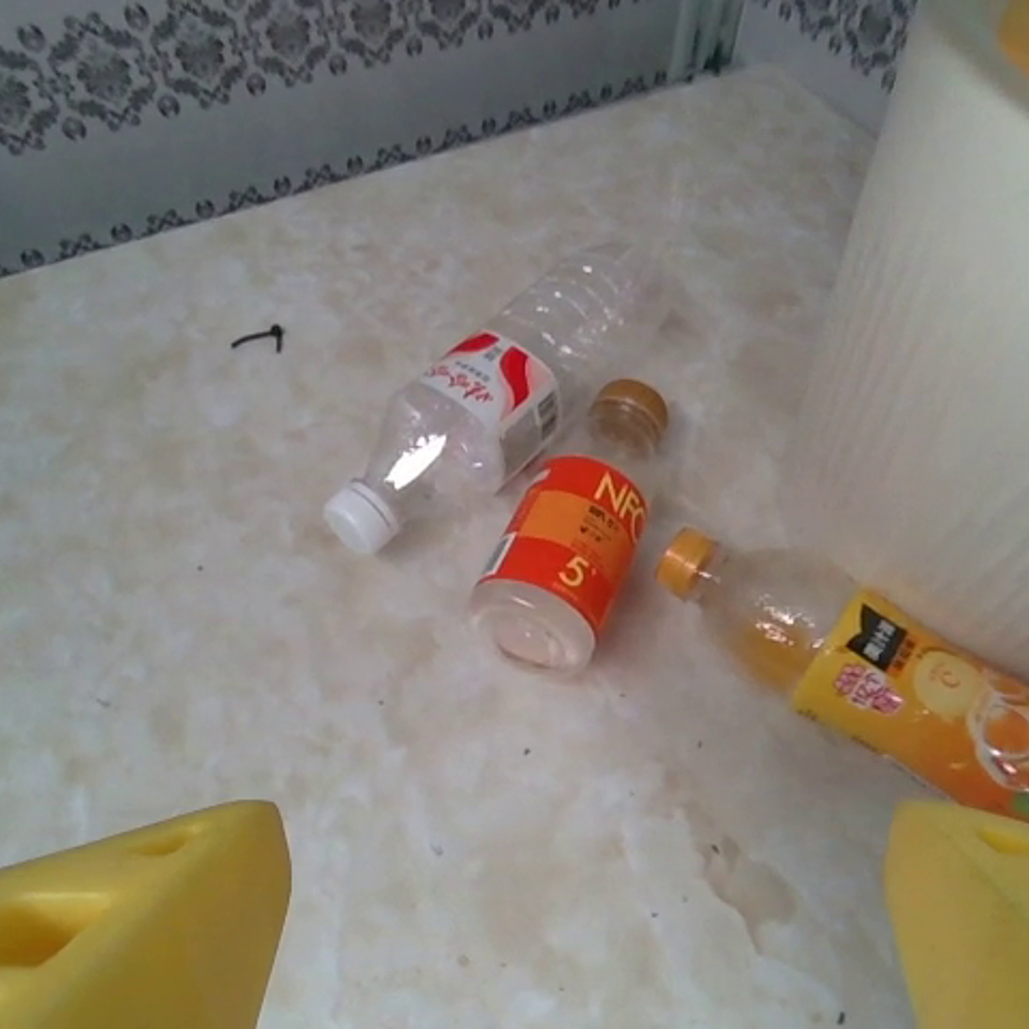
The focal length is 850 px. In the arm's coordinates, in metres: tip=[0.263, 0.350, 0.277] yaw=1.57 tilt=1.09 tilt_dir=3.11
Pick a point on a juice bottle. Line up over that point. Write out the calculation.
Juice bottle: pixel (927, 695)
Going straight down, the gripper lands: below the image
Offset right in the image ≈ 0.147 m
Offset up in the image ≈ 0.115 m
Image right, in the arm's axes = (cos(yaw), sin(yaw)) = (cos(1.57), sin(1.57)) = (0.001, 1.000)
Image up, in the arm's axes = (-sin(yaw), cos(yaw)) = (-1.000, 0.001)
Move = offset right * image right + offset up * image up = 0.147 * (0.001, 1.000) + 0.115 * (-1.000, 0.001) = (-0.115, 0.147) m
Goal = tip + move = (0.263, 0.350) + (-0.115, 0.147) = (0.148, 0.497) m
Length of the move = sqrt((-0.115)^2 + 0.147^2) = 0.187 m
Already lined up (within 0.02 m)? 0.187 >= 0.02, so no
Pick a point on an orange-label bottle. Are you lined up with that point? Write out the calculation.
Orange-label bottle: pixel (564, 558)
Going straight down, the gripper lands: below the image
Offset right in the image ≈ 0.003 m
Offset up in the image ≈ 0.171 m
Image right, in the arm's axes = (cos(yaw), sin(yaw)) = (cos(1.57), sin(1.57)) = (0.001, 1.000)
Image up, in the arm's axes = (-sin(yaw), cos(yaw)) = (-1.000, 0.001)
Move = offset right * image right + offset up * image up = 0.003 * (0.001, 1.000) + 0.171 * (-1.000, 0.001) = (-0.171, 0.003) m
Goal = tip + move = (0.263, 0.350) + (-0.171, 0.003) = (0.092, 0.353) m
Length of the move = sqrt((-0.171)^2 + 0.003^2) = 0.171 m
Lined up (within 0.02 m)? 0.171 >= 0.02, so no
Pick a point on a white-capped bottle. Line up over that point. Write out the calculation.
White-capped bottle: pixel (468, 421)
Going straight down, the gripper lands: below the image
Offset right in the image ≈ -0.042 m
Offset up in the image ≈ 0.246 m
Image right, in the arm's axes = (cos(yaw), sin(yaw)) = (cos(1.57), sin(1.57)) = (0.001, 1.000)
Image up, in the arm's axes = (-sin(yaw), cos(yaw)) = (-1.000, 0.001)
Move = offset right * image right + offset up * image up = -0.042 * (0.001, 1.000) + 0.246 * (-1.000, 0.001) = (-0.246, -0.042) m
Goal = tip + move = (0.263, 0.350) + (-0.246, -0.042) = (0.017, 0.308) m
Length of the move = sqrt((-0.246)^2 + (-0.042)^2) = 0.250 m
Already lined up (within 0.02 m)? 0.250 >= 0.02, so no
